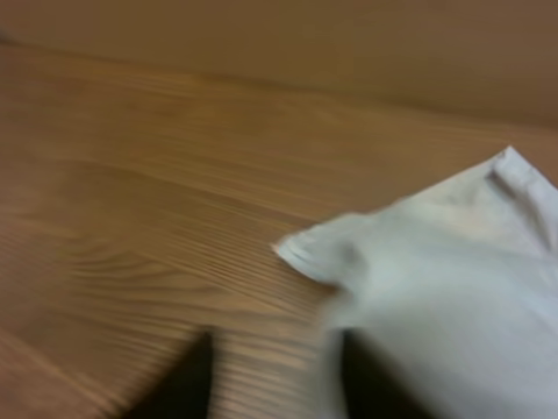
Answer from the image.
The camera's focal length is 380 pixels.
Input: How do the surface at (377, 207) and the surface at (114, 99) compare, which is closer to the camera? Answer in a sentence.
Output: The nearer one is the surface at (377, 207).
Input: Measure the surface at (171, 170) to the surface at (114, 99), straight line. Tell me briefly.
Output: Best guess: 159 mm.
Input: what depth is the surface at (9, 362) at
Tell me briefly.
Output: Looks like 360 mm.
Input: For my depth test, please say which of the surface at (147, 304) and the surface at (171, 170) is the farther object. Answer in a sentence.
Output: The surface at (171, 170) is further away.
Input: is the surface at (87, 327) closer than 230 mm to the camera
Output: No.
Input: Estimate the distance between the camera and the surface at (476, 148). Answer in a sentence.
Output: Its depth is about 362 mm.
